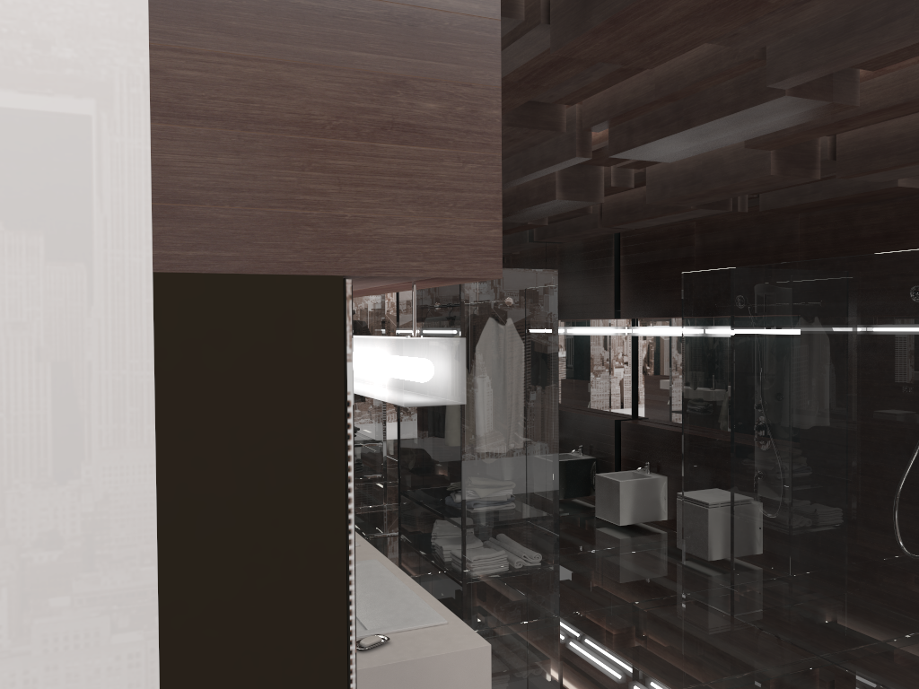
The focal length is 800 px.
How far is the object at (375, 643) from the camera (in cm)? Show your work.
Edge pixels: (356, 647), (389, 637)
Real size ≈ 9.4 cm
Size in the image = √((389 - 356)² + (647 - 637)²) = 34 px
Depth = focal length × real size / size in the image = 800 × 9.4 / 34 = 221.2 cm
